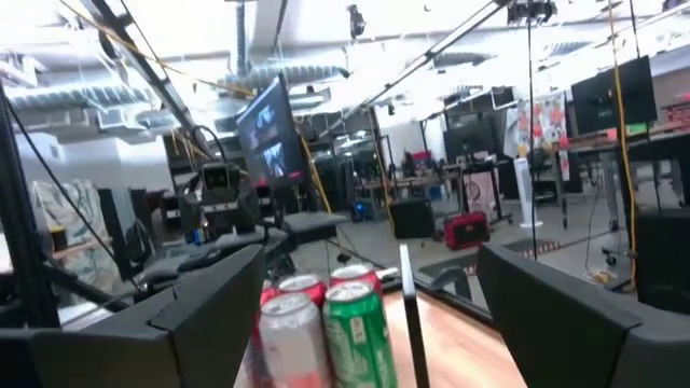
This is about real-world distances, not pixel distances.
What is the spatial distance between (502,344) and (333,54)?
4.549 meters

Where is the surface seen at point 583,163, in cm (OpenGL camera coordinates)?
(283.5, 37.8, -406.8)

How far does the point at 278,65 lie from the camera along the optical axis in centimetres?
439.9

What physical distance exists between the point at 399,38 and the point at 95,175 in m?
4.286

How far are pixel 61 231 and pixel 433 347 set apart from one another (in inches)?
131.74

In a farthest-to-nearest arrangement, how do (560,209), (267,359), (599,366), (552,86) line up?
(552,86)
(560,209)
(267,359)
(599,366)

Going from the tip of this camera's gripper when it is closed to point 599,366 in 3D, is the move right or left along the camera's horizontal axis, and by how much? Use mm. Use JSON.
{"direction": "right", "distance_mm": 37}

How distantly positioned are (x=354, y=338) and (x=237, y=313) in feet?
0.925

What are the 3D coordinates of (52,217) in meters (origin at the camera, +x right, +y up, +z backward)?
(-2.401, -0.179, -2.877)

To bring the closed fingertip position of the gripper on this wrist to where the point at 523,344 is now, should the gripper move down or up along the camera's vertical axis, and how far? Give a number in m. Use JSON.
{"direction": "down", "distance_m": 0.018}

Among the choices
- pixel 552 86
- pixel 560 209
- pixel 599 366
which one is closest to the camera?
pixel 599 366

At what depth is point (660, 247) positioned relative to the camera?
175.9cm

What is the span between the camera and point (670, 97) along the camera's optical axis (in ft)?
13.122

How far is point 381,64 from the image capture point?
481.5 cm

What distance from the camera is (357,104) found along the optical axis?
16.745 feet

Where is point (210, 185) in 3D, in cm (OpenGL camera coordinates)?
(-23.6, 1.7, -63.1)

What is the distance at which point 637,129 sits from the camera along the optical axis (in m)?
2.163

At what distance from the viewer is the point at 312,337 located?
0.349 m

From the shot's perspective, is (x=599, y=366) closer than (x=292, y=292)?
Yes

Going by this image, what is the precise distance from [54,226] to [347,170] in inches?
134.75

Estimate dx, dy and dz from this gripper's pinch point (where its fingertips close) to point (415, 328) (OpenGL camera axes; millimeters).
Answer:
(53, -95, -190)

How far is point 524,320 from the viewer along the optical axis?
85 mm

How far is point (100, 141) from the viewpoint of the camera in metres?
4.401

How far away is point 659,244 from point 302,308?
7.135ft

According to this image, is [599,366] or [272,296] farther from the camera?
[272,296]

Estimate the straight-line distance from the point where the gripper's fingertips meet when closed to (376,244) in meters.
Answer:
4.104

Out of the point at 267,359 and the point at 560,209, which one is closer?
the point at 267,359
